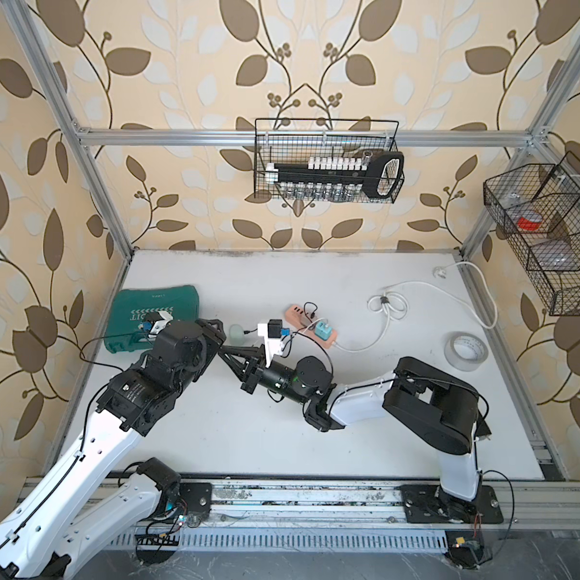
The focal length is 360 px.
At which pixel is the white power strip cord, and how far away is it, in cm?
(388, 305), 103.4 cm
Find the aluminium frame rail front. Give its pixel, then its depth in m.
(247, 514), 0.741 m
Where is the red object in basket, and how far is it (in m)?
(529, 221), 0.813 m
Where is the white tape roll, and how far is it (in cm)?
(466, 352), 97.4 cm
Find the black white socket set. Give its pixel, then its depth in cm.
(377, 174), 84.8 cm
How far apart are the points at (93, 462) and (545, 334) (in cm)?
104.2
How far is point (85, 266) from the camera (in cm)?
103.0
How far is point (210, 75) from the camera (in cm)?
83.8
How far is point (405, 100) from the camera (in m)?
0.876
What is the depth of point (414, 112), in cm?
90.0
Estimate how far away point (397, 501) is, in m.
0.763
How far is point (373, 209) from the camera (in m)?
1.131
